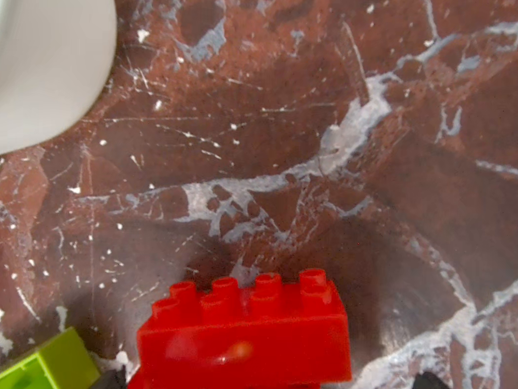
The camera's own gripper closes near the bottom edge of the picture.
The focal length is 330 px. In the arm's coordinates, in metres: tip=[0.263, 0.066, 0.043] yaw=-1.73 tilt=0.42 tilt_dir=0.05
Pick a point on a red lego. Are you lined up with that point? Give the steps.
Red lego: pixel (232, 338)
Going straight down, the gripper lands at: (261, 376)
Gap right in the picture ≈ -0.009 m
Gap up in the picture ≈ 0.011 m
Picture right, in the arm's axes = (cos(yaw), sin(yaw)) = (cos(-1.73), sin(-1.73)) = (-0.159, -0.987)
Picture up, in the arm's axes = (-sin(yaw), cos(yaw)) = (0.987, -0.159)
Move = gap right * picture right + gap up * picture up = -0.009 * (-0.159, -0.987) + 0.011 * (0.987, -0.159) = (0.012, 0.007) m
New position = tip + move = (0.263, 0.066) + (0.012, 0.007) = (0.275, 0.073) m
Distance to move = sqrt(0.012^2 + 0.007^2) = 0.014 m
Lined up (within 0.02 m)? 0.014 < 0.02, so yes
